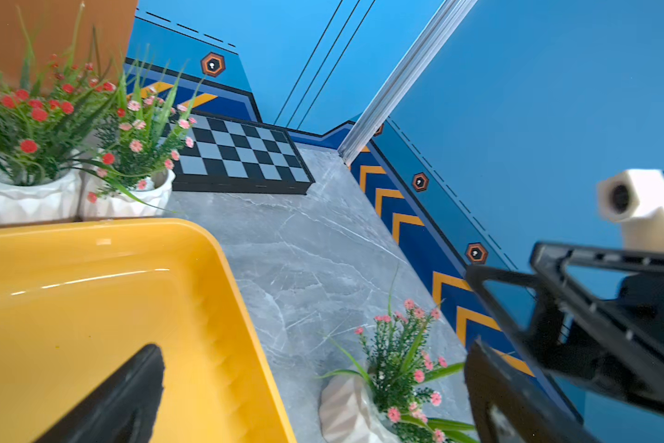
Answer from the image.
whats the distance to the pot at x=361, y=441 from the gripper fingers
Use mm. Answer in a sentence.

The straight-line distance between the gripper tips and the pot at x=361, y=441 is 306 millimeters.

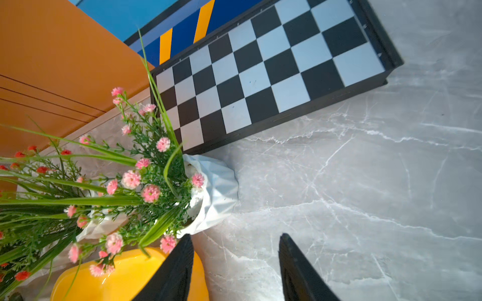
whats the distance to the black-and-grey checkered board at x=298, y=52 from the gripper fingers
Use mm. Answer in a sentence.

The straight-line distance between the gripper tips and the black-and-grey checkered board at x=298, y=52 is 208 millimeters.

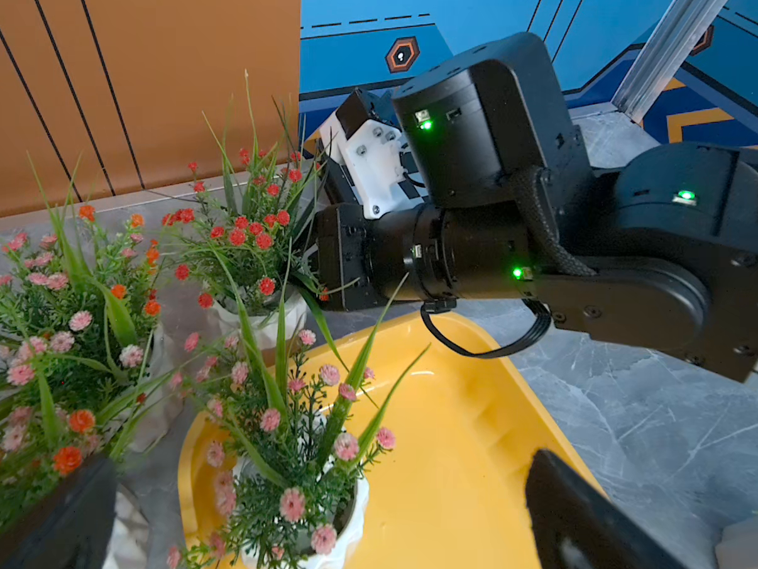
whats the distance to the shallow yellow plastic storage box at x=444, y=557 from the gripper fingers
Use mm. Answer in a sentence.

The straight-line distance between the gripper tips and the shallow yellow plastic storage box at x=444, y=557 is 277 millimeters.

